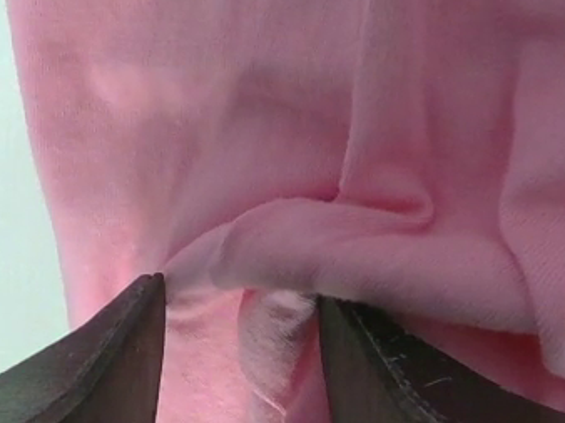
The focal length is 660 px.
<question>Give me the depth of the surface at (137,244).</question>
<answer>0.165 m.</answer>
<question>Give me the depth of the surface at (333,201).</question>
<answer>0.138 m.</answer>
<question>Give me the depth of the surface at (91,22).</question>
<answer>0.151 m.</answer>
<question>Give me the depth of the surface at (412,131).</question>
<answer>0.129 m.</answer>
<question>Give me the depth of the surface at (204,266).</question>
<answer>0.145 m.</answer>
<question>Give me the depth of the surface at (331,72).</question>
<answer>0.135 m.</answer>
